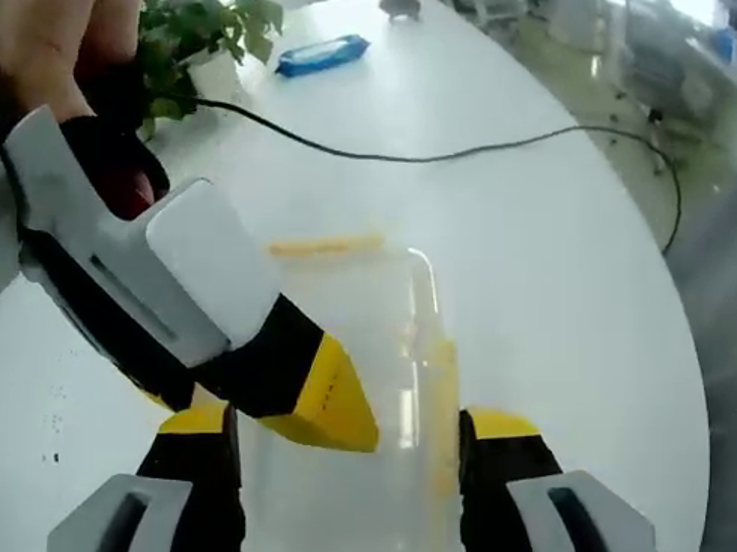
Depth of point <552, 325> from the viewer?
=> 190 mm.
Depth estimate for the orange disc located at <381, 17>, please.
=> Orange disc not found.
